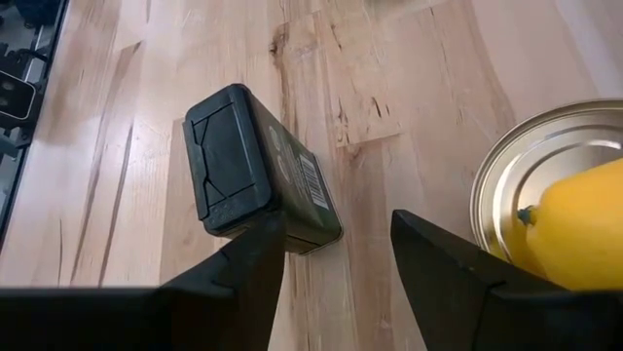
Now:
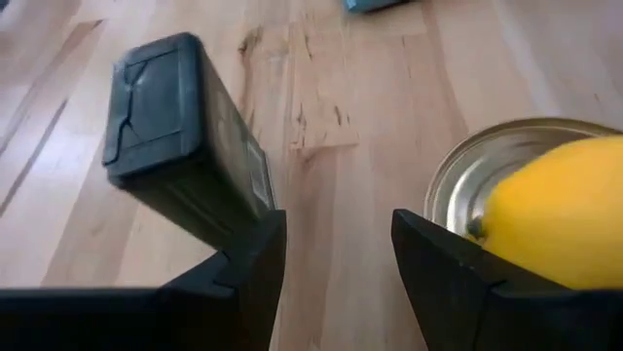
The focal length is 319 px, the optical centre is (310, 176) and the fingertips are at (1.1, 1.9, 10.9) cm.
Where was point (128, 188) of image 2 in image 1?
[220, 235]
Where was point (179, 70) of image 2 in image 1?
[238, 124]
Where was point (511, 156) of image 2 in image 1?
[564, 141]
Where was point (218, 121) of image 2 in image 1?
[276, 157]
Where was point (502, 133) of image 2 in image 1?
[553, 118]
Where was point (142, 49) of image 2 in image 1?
[201, 104]
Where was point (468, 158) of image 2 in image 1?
[518, 145]
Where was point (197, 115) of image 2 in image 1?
[262, 167]
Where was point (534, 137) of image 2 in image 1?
[589, 120]
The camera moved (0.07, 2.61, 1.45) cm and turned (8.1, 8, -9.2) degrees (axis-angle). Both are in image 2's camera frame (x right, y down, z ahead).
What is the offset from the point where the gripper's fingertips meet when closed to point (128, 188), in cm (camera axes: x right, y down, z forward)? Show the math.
Match in image 1: (220, 235)
Lens distortion: small
Without the rotation = (220, 235) rotated by (-8.1, -8, 9.2) degrees = (152, 267)
Parallax in y = 267 - 188 = 79 px
Pixels from centre = 267 - 176 = 91 px
Depth = (focal length * move down - pixels from centre * move ahead) / parallax = (319 * 2.61 - 91 * 1.45) / 79 = (832.59 - 131.95) / 79 = 700.64 / 79 = 8.9 cm
Right of the camera = (x - centre x) * depth / focal length = (128 - 310) * 8.9 / 319 = -5.1 cm
Down from the camera = (y - centre y) * depth / focal length = (188 - 176) * 8.9 / 319 = 0.3 cm
Offset = (right, down, depth) - fingertips = (-5.1, 0.3, 8.9) - (1.1, 1.9, 10.9) = (-6.2, -1.6, -2.0) cm
Is that point where the fingertips would close? no
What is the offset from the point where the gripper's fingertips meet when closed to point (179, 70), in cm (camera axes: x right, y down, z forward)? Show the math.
Match in image 1: (238, 124)
Lens distortion: small
Without the rotation = (238, 124) rotated by (-8.1, -8, 9.2) degrees = (197, 154)
Parallax in y = 154 - 70 = 84 px
Pixels from centre = 154 - 176 = -22 px
Depth = (focal length * move down - pixels from centre * move ahead) / parallax = (319 * 2.61 - (-22) * 1.45) / 84 = (832.59 - (-31.9)) / 84 = 864.49 / 84 = 10.3 cm
Right of the camera = (x - centre x) * depth / focal length = (179 - 310) * 10.3 / 319 = -4.2 cm
Down from the camera = (y - centre y) * depth / focal length = (70 - 176) * 10.3 / 319 = -3.4 cm
Offset = (right, down, depth) - fingertips = (-4.2, -3.4, 10.3) - (1.1, 1.9, 10.9) = (-5.3, -5.3, -0.6) cm
Is that point where the fingertips would close? no
